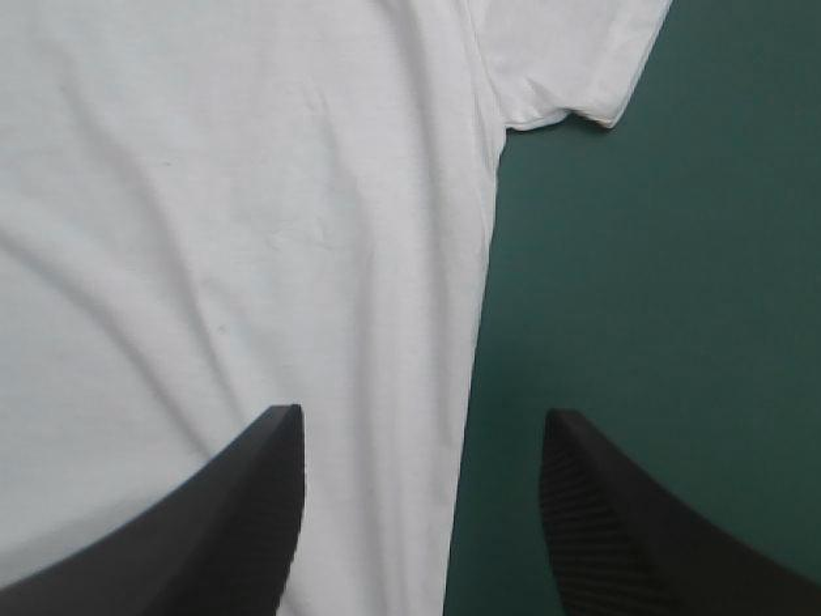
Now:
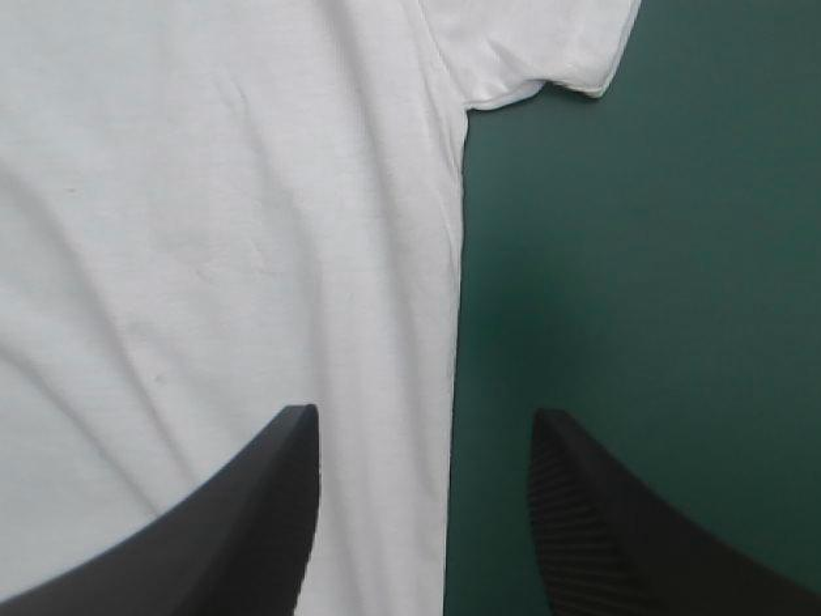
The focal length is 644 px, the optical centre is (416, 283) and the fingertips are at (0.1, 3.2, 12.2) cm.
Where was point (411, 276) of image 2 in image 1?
[449, 254]
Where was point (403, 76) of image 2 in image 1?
[459, 97]
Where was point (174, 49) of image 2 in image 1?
[270, 59]
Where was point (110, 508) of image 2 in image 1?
[161, 442]
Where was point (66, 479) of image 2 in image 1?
[123, 414]
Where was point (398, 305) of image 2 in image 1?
[435, 280]
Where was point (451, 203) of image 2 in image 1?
[488, 198]
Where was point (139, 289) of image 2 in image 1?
[215, 250]
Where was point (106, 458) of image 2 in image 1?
[162, 399]
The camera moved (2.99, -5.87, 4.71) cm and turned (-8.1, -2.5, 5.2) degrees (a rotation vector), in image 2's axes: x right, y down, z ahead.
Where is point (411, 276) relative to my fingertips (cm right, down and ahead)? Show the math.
Match in image 1: (449, 254)
Lens distortion: small
Corrected for the turn = (449, 254) rotated by (8.1, 2.5, -5.2) degrees = (471, 157)
Disparity in y = 157 - 276 = -119 px
Pixels from centre = 157 - 283 = -126 px
Depth = (focal length * move down - pixels from centre * move ahead) / disparity = (644 * (-5.87) - (-126) * 4.71) / (-119) = (-3780.28 - (-593.46)) / (-119) = -3186.82 / (-119) = 26.8 cm
Right of the camera = (x - centre x) * depth / focal length = (411 - 416) * 26.8 / 644 = -0.2 cm
Down from the camera = (y - centre y) * depth / focal length = (276 - 283) * 26.8 / 644 = -0.3 cm
Offset = (right, down, depth) - fingertips = (-0.2, -0.3, 26.8) - (0.1, 3.2, 12.2) = (-0.3, -3.5, 14.6) cm
Between the fingers? no
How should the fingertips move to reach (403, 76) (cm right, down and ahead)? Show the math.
Match in image 1: (459, 97)
Lens distortion: small
Corrected for the turn = (459, 97) rotated by (8.1, 2.5, -5.2) degrees = (468, -12)
Disparity in y = -12 - 76 = -88 px
Pixels from centre = -12 - 283 = -295 px
Depth = (focal length * move down - pixels from centre * move ahead) / disparity = (644 * (-5.87) - (-295) * 4.71) / (-88) = (-3780.28 - (-1389.45)) / (-88) = -2390.83 / (-88) = 27.2 cm
Right of the camera = (x - centre x) * depth / focal length = (403 - 416) * 27.2 / 644 = -0.5 cm
Down from the camera = (y - centre y) * depth / focal length = (76 - 283) * 27.2 / 644 = -8.7 cm
Offset = (right, down, depth) - fingertips = (-0.5, -8.7, 27.2) - (0.1, 3.2, 12.2) = (-0.6, -11.9, 15.0) cm
Between the fingers? no
